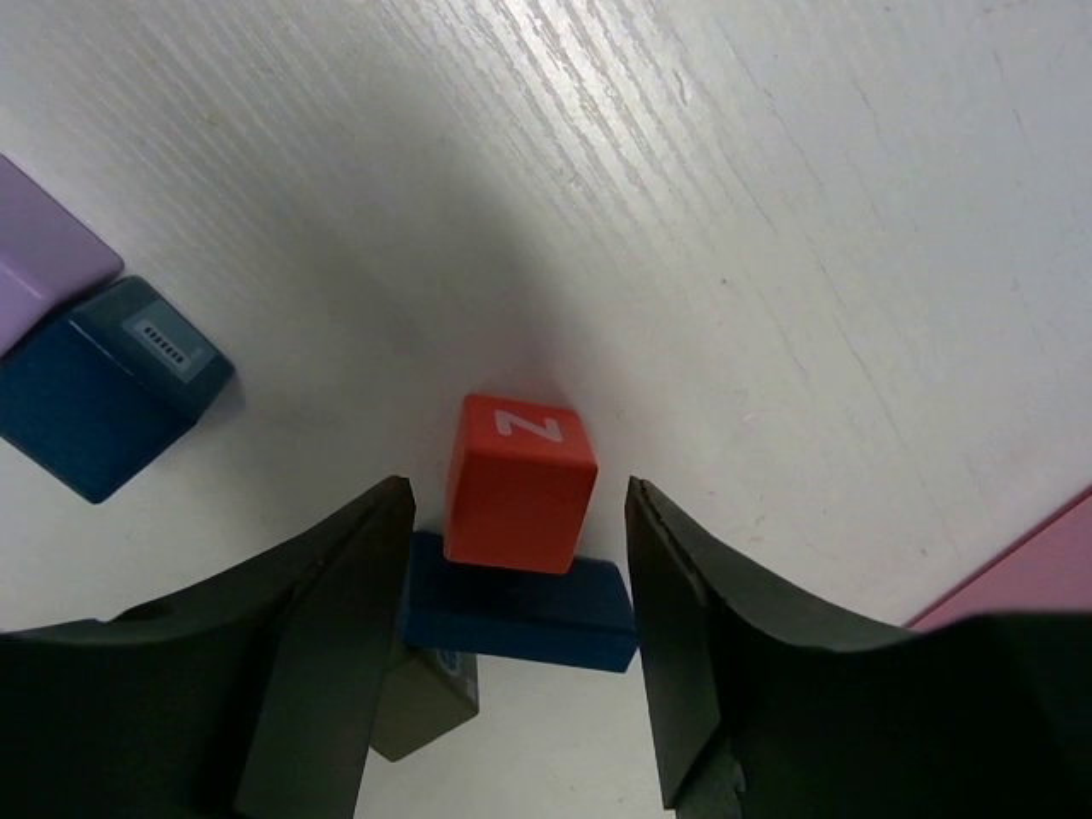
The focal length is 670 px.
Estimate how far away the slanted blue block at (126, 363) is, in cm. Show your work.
True size ≈ 4.0 cm
Opposite edges: (32, 458), (178, 312)
Size in the image = √((178 − 32)² + (458 − 312)²) = 206 px
Distance from the camera = focal length × true size / size in the image = 670 × 4.0 / 206 = 13.0 cm
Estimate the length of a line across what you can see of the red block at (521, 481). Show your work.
True size ≈ 3.9 cm
Opposite edges: (508, 566), (533, 405)
Size in the image = √((533 − 508)² + (566 − 405)²) = 163 px
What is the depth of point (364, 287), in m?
0.151
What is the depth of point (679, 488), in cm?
18.5
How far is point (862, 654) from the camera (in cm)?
4.2
